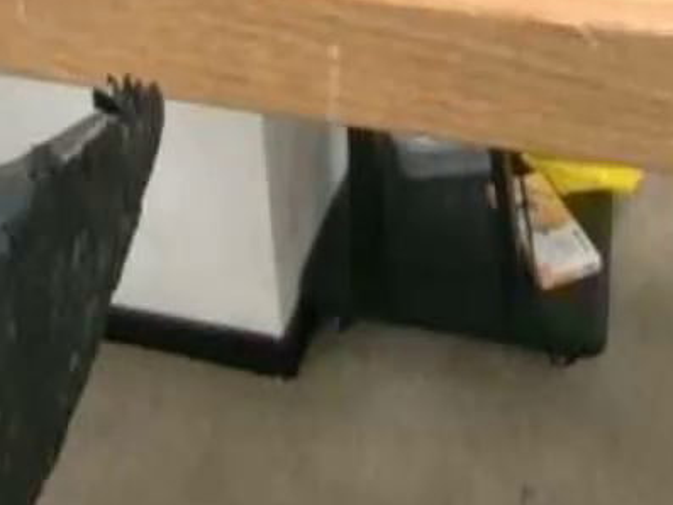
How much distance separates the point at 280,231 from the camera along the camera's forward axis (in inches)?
45.68

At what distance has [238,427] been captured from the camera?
1.18m

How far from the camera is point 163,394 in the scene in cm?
123.2

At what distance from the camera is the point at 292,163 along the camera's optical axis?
1175mm

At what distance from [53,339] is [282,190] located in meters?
1.06

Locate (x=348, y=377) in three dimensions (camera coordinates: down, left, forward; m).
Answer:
(0.131, -0.021, 1.213)

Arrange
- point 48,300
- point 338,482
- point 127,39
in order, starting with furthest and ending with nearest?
point 338,482 → point 127,39 → point 48,300

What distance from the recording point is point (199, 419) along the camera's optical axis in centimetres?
119.3

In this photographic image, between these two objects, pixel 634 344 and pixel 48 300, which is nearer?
pixel 48 300

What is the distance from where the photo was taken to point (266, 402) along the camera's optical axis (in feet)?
3.94

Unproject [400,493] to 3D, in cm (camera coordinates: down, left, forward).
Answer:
(22.8, -8.6, 108.4)

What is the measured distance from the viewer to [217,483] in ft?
3.69

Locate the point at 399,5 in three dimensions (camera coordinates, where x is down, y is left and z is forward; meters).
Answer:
(-0.038, -0.013, 0.168)

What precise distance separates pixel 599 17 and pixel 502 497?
3.145 ft

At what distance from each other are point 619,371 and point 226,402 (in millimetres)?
559

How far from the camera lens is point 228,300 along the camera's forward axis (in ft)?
3.98

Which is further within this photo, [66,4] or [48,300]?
[66,4]

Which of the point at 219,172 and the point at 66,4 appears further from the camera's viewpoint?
the point at 219,172

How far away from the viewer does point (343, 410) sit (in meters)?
1.18

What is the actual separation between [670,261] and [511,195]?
11.59 inches

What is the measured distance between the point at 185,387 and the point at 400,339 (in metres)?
0.31

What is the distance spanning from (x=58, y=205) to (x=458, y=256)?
3.924ft

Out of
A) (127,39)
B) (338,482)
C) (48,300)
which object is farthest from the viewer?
(338,482)
